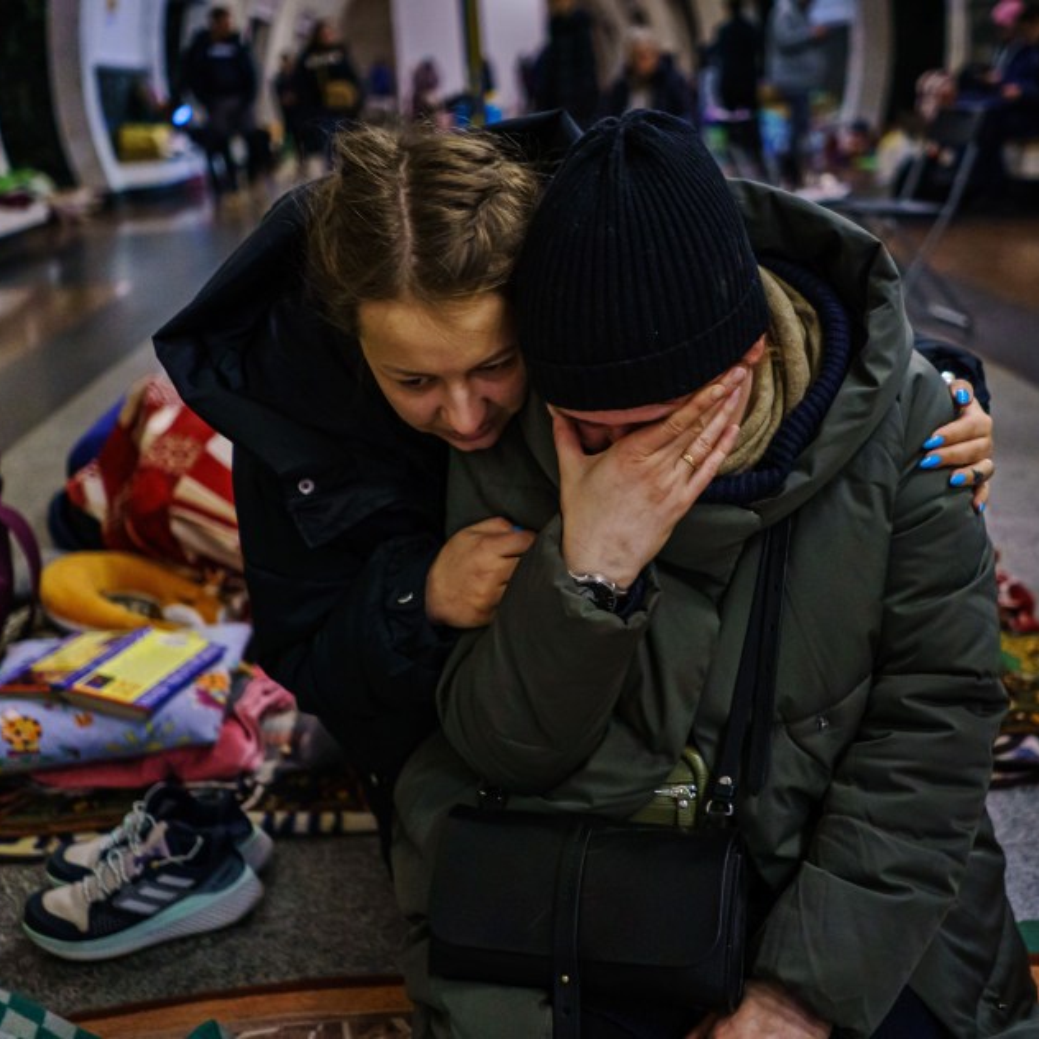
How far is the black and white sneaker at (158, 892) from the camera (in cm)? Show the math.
Opposite edges: (51, 956), (237, 848)
Actual span parallel to the image plane ≈ 35.6 cm
Span in pixels = √((237 − 51)² + (956 − 848)²) = 215 px
Focal length ≈ 1180 px
Distance from the camera = focal length × actual span / span in pixels = 1180 × 35.6 / 215 = 195.4 cm
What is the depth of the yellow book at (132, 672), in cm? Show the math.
Opposite edges: (61, 693), (224, 649)
Actual span parallel to the image plane ≈ 34.1 cm
Span in pixels = √((224 − 61)² + (693 − 649)²) = 169 px
Distance from the camera = focal length × actual span / span in pixels = 1180 × 34.1 / 169 = 238.1 cm
